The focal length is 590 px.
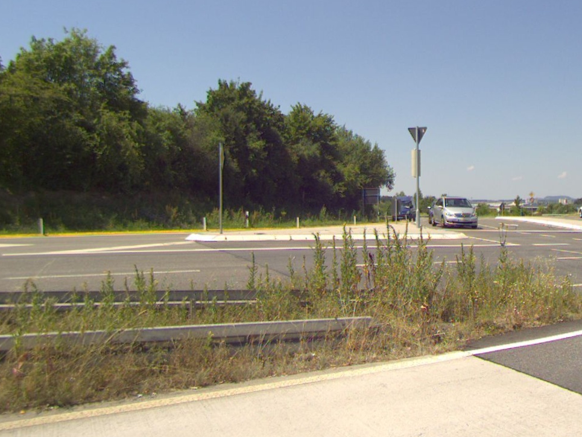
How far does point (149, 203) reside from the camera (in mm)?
36497

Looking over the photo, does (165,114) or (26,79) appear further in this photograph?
(165,114)

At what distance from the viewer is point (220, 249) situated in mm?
14203

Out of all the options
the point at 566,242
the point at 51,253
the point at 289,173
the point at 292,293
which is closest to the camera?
the point at 292,293

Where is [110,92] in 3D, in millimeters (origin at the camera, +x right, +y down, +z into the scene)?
(-10167, -6975, 35438)

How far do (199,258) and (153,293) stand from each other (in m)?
5.87

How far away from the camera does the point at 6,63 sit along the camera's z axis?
102ft

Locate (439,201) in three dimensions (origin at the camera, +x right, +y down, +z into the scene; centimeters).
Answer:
(767, -83, 2994)

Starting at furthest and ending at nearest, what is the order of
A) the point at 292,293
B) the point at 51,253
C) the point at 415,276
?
the point at 51,253
the point at 292,293
the point at 415,276

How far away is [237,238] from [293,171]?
1399 inches

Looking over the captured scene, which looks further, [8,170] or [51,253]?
[8,170]

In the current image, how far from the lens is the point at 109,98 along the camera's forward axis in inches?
1447

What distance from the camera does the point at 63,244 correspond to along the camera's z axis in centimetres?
1502

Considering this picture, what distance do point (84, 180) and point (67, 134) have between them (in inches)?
137

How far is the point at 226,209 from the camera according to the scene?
40368mm

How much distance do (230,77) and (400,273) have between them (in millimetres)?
43966

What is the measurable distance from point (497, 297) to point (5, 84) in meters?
25.9

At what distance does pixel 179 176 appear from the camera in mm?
41516

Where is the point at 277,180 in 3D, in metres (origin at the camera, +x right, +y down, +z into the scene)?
(-1.07, -3.23, 53.19)

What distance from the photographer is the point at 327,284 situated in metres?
7.05

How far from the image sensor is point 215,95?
158 ft

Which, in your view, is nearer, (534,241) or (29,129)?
(534,241)

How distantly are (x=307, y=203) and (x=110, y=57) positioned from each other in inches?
953
